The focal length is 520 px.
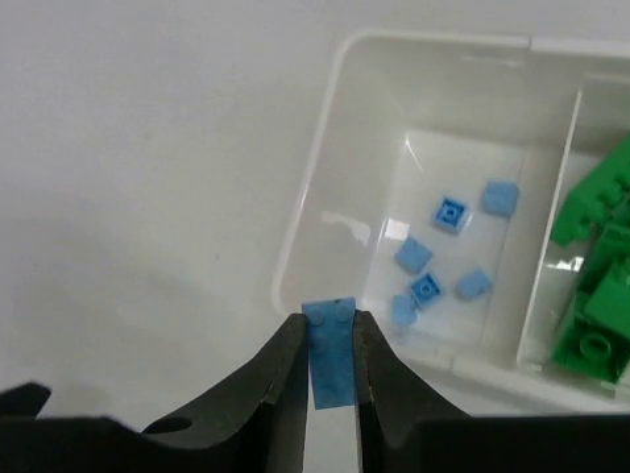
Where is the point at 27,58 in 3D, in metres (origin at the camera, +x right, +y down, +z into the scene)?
(-0.248, -0.153, 0.469)

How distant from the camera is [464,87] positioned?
0.851 feet

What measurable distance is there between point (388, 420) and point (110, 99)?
1.357 feet

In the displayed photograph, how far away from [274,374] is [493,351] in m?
0.215

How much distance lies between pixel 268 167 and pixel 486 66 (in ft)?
0.550

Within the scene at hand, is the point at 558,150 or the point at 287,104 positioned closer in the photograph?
the point at 558,150

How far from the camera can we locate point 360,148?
279 mm

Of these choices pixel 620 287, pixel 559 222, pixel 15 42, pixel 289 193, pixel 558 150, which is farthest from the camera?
pixel 15 42

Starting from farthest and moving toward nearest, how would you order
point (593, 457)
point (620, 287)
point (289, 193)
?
point (289, 193), point (620, 287), point (593, 457)

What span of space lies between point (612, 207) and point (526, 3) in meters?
0.153

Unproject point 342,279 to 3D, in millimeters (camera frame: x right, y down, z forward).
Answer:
(15, 24, 290)

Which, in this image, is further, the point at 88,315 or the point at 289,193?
the point at 88,315

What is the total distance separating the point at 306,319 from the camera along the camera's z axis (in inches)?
5.49

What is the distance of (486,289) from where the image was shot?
0.938 feet

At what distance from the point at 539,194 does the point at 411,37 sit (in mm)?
116

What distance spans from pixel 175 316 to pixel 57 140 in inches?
7.47

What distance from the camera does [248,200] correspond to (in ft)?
1.178

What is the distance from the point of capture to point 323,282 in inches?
10.62

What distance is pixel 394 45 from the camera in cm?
24.4

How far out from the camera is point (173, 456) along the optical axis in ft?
0.142

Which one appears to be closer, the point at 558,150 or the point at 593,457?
the point at 593,457

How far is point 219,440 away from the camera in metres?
0.061

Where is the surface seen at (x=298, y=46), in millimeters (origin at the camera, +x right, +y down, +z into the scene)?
(-11, -132, 368)
